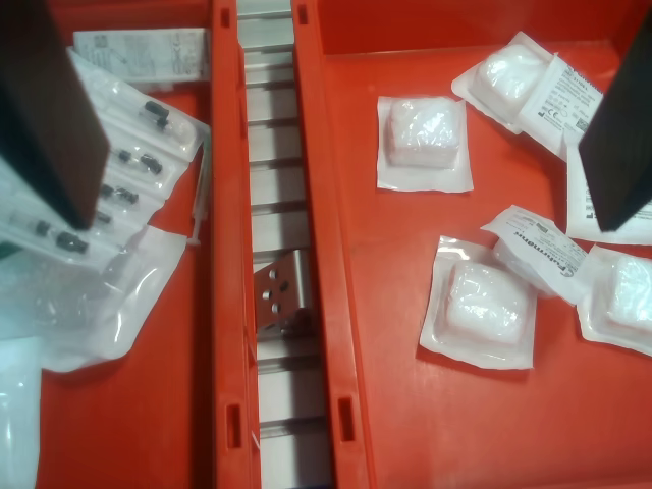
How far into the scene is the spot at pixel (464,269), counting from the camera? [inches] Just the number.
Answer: 15.8
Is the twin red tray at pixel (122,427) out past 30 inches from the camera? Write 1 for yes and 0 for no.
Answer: 0
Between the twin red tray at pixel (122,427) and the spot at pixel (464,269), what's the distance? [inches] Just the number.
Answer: 9.2
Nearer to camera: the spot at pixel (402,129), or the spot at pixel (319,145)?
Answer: spot at pixel (319,145)
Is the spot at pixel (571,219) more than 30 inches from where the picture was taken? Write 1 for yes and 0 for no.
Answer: 0
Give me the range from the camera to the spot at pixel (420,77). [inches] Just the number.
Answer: 20.4
